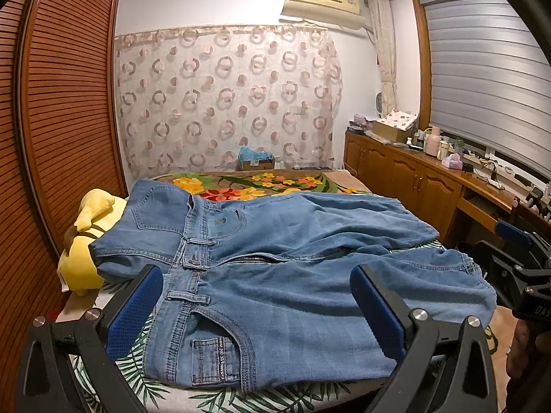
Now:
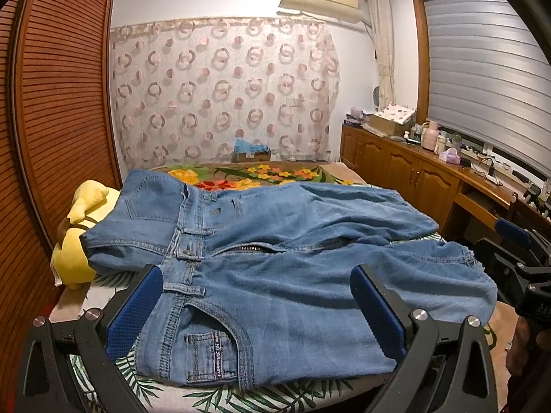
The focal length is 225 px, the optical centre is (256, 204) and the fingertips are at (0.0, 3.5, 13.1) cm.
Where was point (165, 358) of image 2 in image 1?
[171, 362]
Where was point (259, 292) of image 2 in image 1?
[261, 300]
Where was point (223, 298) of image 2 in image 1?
[228, 305]
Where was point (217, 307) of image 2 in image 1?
[222, 314]
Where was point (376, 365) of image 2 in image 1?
[373, 370]
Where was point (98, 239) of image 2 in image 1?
[106, 248]
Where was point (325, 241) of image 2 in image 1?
[326, 251]
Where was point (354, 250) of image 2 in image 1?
[354, 260]
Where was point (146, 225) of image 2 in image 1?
[153, 235]
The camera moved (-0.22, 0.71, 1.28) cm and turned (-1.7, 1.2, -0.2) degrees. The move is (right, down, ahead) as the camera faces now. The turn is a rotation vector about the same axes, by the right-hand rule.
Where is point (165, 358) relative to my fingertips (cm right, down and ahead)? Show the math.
Match in image 1: (171, 362)
Lens distortion: too large to triangulate
Depth by eye ≈ 17.2 cm
Right of the camera ≈ -9.1 cm
Down from the camera ≈ 15.3 cm
Offset = (right, down, depth) − fingertips = (-9.1, 15.3, 17.2) − (0.0, 3.5, 13.1) = (-9.1, 11.8, 4.1) cm
Between the fingers? no
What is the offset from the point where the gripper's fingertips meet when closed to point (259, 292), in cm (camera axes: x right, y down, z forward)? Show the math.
Match in image 1: (261, 300)
Lens distortion: small
Without the rotation = (261, 300) rotated by (1.7, -1.2, 0.2) degrees = (256, 292)
Parallax in x = 256 − 259 = -3 px, too small to triangulate
Depth by eye ≈ 25.5 cm
Right of the camera ≈ 0.4 cm
Down from the camera ≈ 10.5 cm
Offset = (right, down, depth) − fingertips = (0.4, 10.5, 25.5) − (0.0, 3.5, 13.1) = (0.4, 7.0, 12.4) cm
Between the fingers? no
